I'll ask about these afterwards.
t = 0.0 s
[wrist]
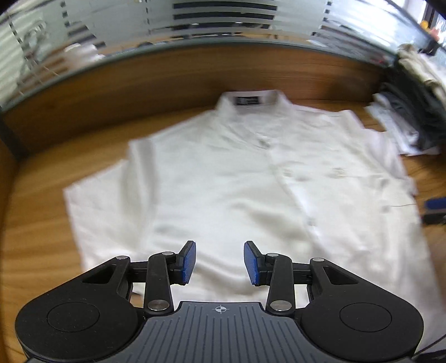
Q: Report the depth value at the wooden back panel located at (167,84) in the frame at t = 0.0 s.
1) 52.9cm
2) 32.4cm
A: 2
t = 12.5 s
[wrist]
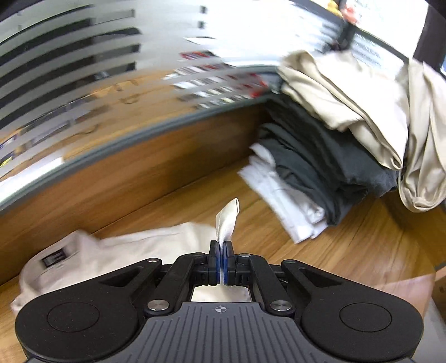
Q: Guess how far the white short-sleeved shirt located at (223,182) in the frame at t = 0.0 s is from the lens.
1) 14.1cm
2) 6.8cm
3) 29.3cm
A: 3
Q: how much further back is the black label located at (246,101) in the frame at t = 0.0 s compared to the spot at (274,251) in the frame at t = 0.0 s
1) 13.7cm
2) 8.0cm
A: 1
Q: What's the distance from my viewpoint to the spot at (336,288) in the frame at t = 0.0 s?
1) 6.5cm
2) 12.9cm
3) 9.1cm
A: 1
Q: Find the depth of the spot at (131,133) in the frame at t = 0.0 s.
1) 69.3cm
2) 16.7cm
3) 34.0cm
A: 3
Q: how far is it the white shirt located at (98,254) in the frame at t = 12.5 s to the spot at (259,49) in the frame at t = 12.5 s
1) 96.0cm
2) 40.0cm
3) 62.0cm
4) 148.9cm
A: 2
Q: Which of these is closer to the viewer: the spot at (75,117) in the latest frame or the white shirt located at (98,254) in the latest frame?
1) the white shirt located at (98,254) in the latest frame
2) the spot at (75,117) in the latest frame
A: 2
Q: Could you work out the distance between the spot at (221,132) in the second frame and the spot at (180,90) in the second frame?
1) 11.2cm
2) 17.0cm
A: 1
